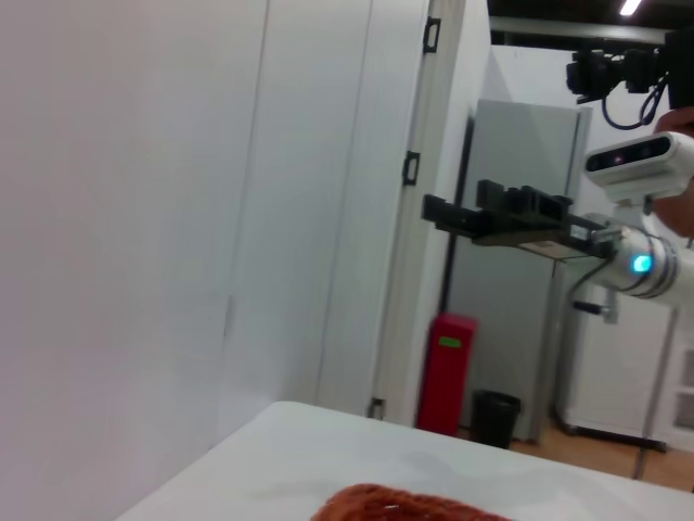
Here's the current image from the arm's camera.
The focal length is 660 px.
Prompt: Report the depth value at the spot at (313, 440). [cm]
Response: approximately 77.1 cm

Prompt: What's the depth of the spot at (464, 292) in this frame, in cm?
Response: approximately 255.1 cm

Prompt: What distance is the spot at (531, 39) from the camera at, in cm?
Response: approximately 350.1 cm

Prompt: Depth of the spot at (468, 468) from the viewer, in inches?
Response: approximately 29.6 in

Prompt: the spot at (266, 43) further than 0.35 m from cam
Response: yes

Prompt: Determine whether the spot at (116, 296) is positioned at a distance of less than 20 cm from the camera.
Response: no

